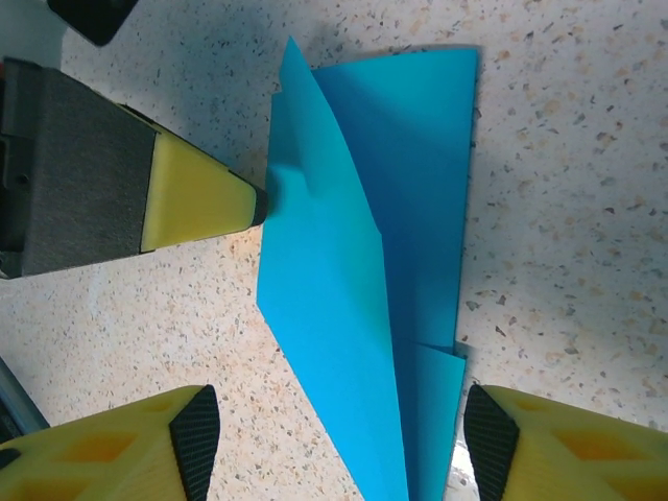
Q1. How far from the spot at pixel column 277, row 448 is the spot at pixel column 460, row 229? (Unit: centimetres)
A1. My estimate is 13.3 cm.

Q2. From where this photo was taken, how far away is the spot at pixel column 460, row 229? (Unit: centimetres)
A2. I'd estimate 14.0 cm.

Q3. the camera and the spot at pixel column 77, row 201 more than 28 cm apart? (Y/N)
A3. N.

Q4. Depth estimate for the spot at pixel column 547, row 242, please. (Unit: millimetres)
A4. Roughly 125 mm.

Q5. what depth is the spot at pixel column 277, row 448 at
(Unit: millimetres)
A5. I'd estimate 192 mm.

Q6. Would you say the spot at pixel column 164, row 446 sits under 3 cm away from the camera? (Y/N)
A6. N.

